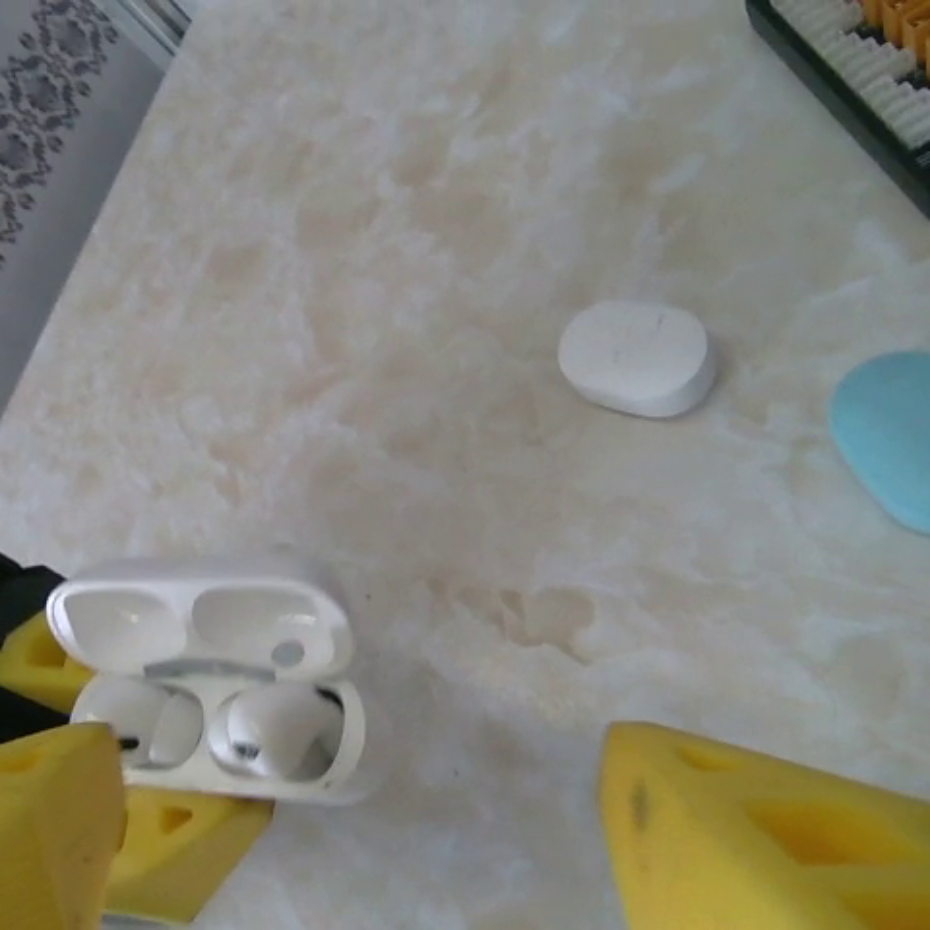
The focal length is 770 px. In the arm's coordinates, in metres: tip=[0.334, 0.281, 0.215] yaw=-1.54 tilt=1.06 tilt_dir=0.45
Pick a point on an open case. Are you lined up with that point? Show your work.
Open case: pixel (223, 679)
Spot straight below the gripper: (732, 820)
Offset right in the image ≈ -0.042 m
Offset up in the image ≈ 0.017 m
Image right, in the arm's axes = (cos(yaw), sin(yaw)) = (cos(-1.54), sin(-1.54)) = (0.031, -1.000)
Image up, in the arm's axes = (-sin(yaw), cos(yaw)) = (1.000, 0.031)
Move = offset right × image right + offset up × image up = -0.042 × (0.031, -1.000) + 0.017 × (1.000, 0.031) = (0.016, 0.043) m
Goal = tip + move = (0.334, 0.281) + (0.016, 0.043) = (0.350, 0.324) m
Length of the move = √(0.016² + 0.043²) = 0.046 m
Lined up (within 0.02 m)? 0.046 ≥ 0.02, so no
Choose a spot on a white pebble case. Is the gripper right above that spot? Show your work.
White pebble case: pixel (632, 357)
Spot straight below the gripper: (732, 820)
Offset right in the image ≈ 0.004 m
Offset up in the image ≈ 0.160 m
Image right, in the arm's axes = (cos(yaw), sin(yaw)) = (cos(-1.54), sin(-1.54)) = (0.031, -1.000)
Image up, in the arm's axes = (-sin(yaw), cos(yaw)) = (1.000, 0.031)
Move = offset right × image right + offset up × image up = 0.004 × (0.031, -1.000) + 0.160 × (1.000, 0.031) = (0.160, 0.001) m
Goal = tip + move = (0.334, 0.281) + (0.160, 0.001) = (0.494, 0.282) m
Length of the move = √(0.160² + 0.001²) = 0.160 m
Lined up (within 0.02 m)? 0.160 ≥ 0.02, so no
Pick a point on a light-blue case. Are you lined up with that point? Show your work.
Light-blue case: pixel (909, 442)
Spot straight below the gripper: (732, 820)
Offset right in the image ≈ 0.077 m
Offset up in the image ≈ 0.101 m
Image right, in the arm's axes = (cos(yaw), sin(yaw)) = (cos(-1.54), sin(-1.54)) = (0.031, -1.000)
Image up, in the arm's axes = (-sin(yaw), cos(yaw)) = (1.000, 0.031)
Move = offset right × image right + offset up × image up = 0.077 × (0.031, -1.000) + 0.101 × (1.000, 0.031) = (0.103, -0.074) m
Goal = tip + move = (0.334, 0.281) + (0.103, -0.074) = (0.437, 0.207) m
Length of the move = √(0.103² + (-0.074)²) = 0.127 m
Lined up (within 0.02 m)? 0.127 ≥ 0.02, so no
